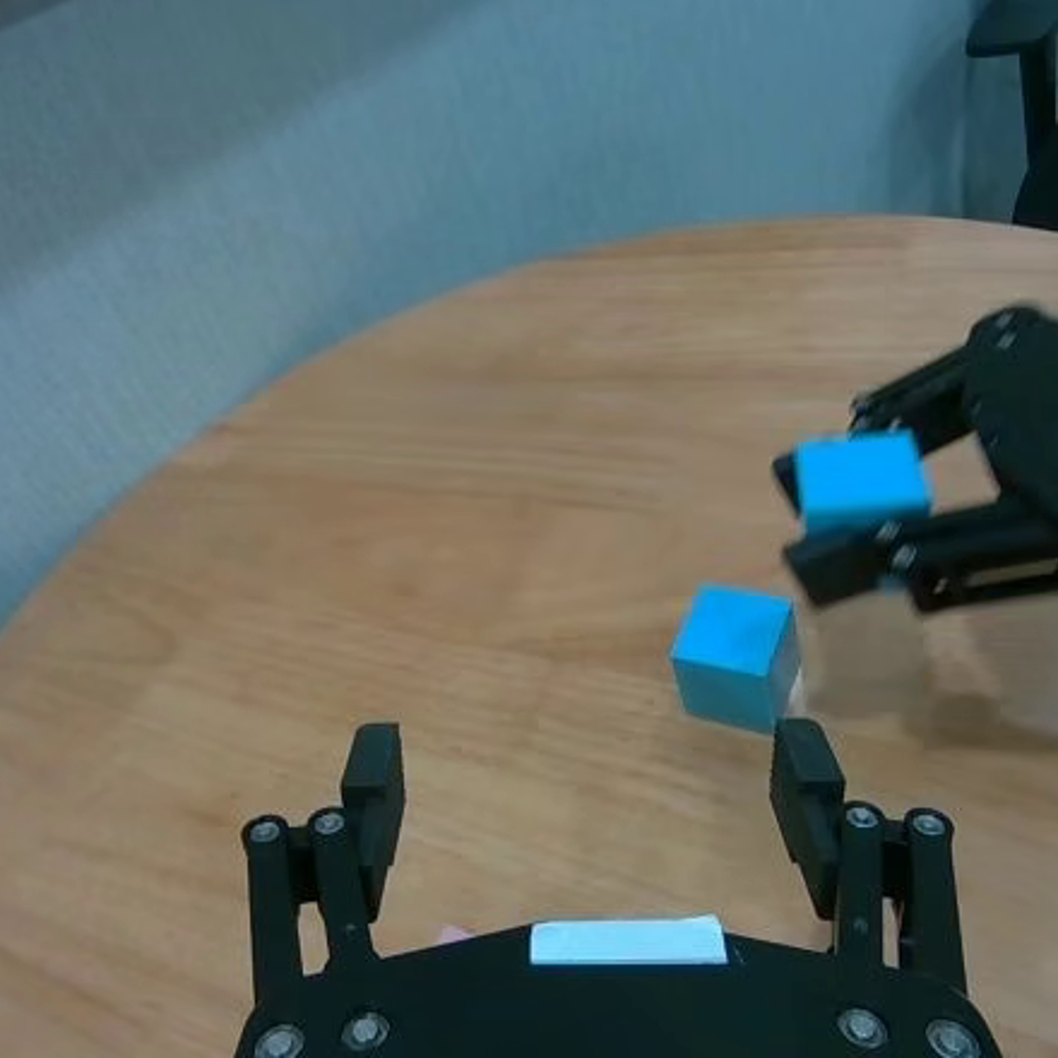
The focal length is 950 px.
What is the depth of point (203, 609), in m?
0.410
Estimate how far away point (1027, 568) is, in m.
0.204
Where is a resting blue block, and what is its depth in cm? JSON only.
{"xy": [736, 652], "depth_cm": 27.9}
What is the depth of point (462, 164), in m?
0.619
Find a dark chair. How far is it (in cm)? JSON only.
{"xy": [1032, 46], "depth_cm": 99.0}
